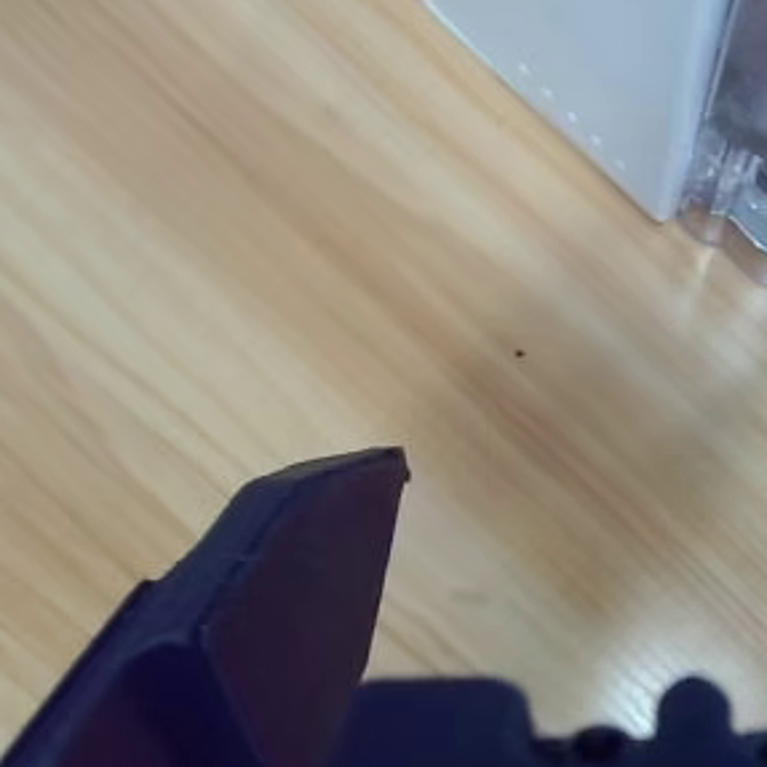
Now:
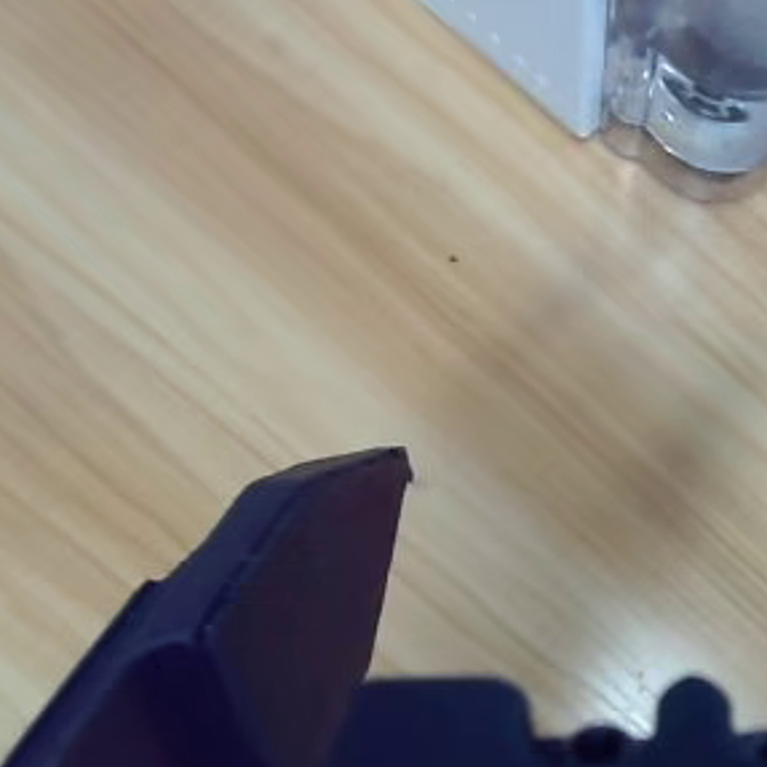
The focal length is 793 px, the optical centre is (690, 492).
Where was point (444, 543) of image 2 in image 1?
[504, 662]
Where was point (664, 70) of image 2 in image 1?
[758, 171]
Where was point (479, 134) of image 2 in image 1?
[548, 214]
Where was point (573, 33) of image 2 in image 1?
[661, 127]
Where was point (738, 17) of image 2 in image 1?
out of view
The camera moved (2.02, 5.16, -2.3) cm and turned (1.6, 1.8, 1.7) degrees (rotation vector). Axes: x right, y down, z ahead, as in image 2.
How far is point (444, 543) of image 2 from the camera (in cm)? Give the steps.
In image 1: (504, 662)
Lens distortion: small
Without the rotation = (504, 662) rotated by (-1.6, -1.8, -1.7) degrees = (482, 693)
Disparity in y = 693 - 543 = 150 px
Pixels from centre = 693 - 492 = 201 px
Depth = (focal length * move down - pixels from centre * move ahead) / disparity = (793 * 5.16 - 201 * (-2.3)) / 150 = (4091.88 - (-462.3)) / 150 = 4554.18 / 150 = 30.4 cm
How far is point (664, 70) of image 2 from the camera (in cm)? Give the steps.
In image 1: (758, 171)
Lens distortion: small
Without the rotation = (758, 171) rotated by (-1.6, -1.8, -1.7) degrees = (723, 196)
Disparity in y = 196 - 70 = 126 px
Pixels from centre = 196 - 492 = -296 px
Depth = (focal length * move down - pixels from centre * move ahead) / disparity = (793 * 5.16 - (-296) * (-2.3)) / 126 = (4091.88 - 680.8) / 126 = 3411.08 / 126 = 27.1 cm
